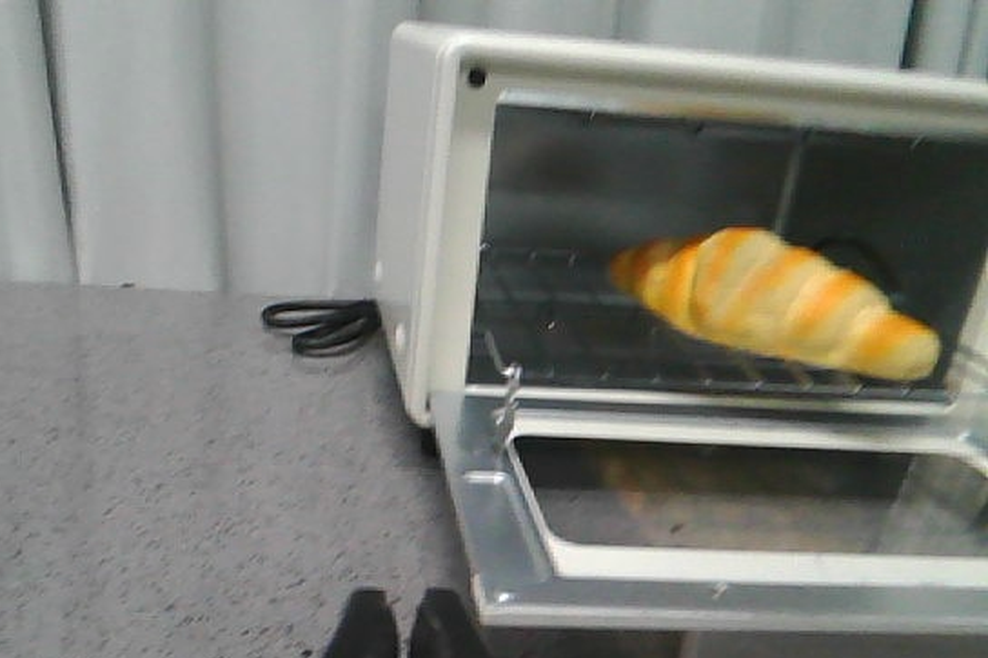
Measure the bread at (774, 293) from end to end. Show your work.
True span ≈ 15.2 cm
Edge pixels: (616, 256), (934, 332)
Apparent span = sqrt((934 - 616)^2 + (332 - 256)^2) = 327 px
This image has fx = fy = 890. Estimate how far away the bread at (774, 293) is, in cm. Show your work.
Distance from the camera = focal length * true span / apparent span = 890 * 15.2 / 327 = 41.4 cm
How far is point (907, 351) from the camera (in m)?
0.39
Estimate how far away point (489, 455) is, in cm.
37.9
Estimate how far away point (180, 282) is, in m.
0.67
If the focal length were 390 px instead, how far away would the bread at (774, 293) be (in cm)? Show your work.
Distance from the camera = focal length * true span / apparent span = 390 * 15.2 / 327 = 18.1 cm
